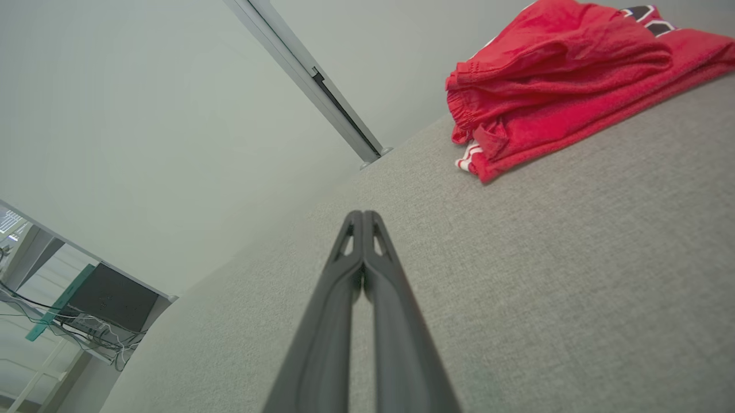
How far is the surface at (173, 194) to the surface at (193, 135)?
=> roughly 0.22 meters
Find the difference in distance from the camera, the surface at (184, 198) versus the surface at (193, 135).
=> roughly 0.11 meters
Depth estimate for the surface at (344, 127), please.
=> roughly 0.71 meters
